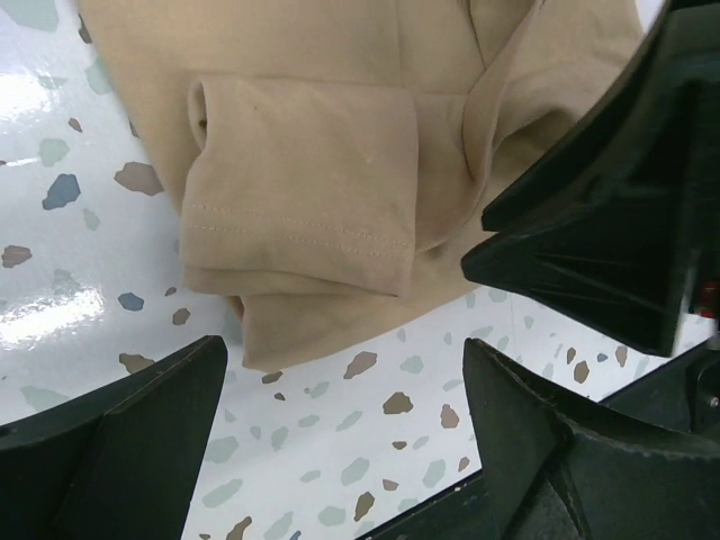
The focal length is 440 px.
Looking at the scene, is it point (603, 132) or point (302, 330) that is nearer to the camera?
point (603, 132)

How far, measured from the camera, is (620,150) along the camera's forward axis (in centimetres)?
11.0

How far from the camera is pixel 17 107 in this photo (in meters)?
0.151

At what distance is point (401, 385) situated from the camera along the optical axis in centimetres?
25.1

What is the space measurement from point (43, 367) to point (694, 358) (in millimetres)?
450

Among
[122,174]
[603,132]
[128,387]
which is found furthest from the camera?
[122,174]

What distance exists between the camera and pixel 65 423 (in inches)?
2.96

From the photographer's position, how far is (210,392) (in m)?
0.132

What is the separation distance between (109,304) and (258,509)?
0.444 feet

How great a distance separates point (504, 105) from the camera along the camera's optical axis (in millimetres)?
193

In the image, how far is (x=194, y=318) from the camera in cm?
19.4

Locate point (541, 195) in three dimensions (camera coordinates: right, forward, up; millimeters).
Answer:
(70, 176, 32)

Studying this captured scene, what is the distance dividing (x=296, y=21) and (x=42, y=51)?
3.52 inches

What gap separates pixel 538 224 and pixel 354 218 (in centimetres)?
7.0

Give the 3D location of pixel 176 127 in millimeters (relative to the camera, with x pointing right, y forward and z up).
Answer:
(-72, 164, 55)

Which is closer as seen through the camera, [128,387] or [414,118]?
[128,387]

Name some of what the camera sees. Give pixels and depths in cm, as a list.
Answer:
- folded sleeve (298, 180): 16.8 cm

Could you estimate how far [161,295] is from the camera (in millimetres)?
186
